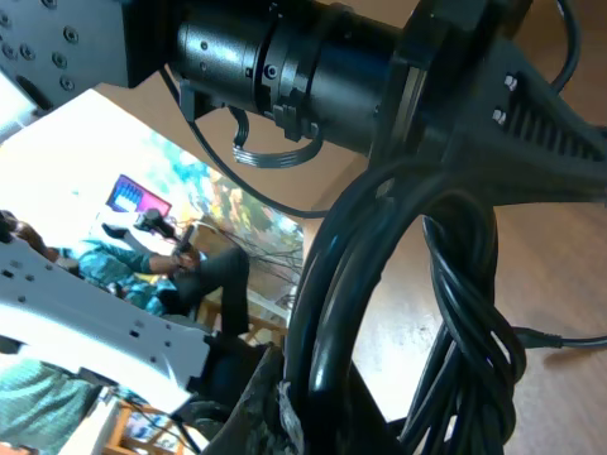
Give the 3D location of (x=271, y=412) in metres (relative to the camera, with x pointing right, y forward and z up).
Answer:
(-0.005, 0.066, -0.030)

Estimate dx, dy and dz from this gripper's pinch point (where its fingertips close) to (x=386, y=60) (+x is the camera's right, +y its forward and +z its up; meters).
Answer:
(0.028, 0.060, 0.098)

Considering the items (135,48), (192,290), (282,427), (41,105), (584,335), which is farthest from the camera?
(192,290)

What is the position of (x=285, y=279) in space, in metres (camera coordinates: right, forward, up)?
(-0.122, 2.808, -0.357)

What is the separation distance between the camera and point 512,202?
0.167 metres

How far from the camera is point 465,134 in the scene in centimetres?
14.2

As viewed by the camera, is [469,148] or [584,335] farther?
[584,335]

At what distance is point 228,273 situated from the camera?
1.907 metres

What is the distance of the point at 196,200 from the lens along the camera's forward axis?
264.6cm

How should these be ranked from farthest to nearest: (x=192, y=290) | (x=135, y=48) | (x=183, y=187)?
(x=183, y=187), (x=192, y=290), (x=135, y=48)

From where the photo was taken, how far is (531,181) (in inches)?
6.14

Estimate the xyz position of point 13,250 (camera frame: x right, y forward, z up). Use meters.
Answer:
(-0.231, 0.332, -0.019)

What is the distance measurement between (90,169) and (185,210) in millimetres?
601

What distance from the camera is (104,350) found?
0.336 meters

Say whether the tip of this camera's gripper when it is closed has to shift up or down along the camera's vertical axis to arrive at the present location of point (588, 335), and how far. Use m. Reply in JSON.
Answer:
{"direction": "down", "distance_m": 0.040}

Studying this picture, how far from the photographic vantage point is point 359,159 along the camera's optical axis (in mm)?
833

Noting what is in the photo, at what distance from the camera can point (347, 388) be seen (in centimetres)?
7.3

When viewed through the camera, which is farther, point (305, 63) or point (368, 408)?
point (305, 63)

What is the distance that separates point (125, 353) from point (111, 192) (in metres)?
2.466

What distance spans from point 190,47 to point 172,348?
27.1cm

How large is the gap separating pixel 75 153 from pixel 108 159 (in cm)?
18.5

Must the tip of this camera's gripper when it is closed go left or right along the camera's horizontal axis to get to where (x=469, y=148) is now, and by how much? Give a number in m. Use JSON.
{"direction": "right", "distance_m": 0.057}

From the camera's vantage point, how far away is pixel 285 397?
7.0 centimetres

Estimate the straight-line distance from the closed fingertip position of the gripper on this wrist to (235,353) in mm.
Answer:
324

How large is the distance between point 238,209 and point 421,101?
2603mm

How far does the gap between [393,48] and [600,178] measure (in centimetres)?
9.5
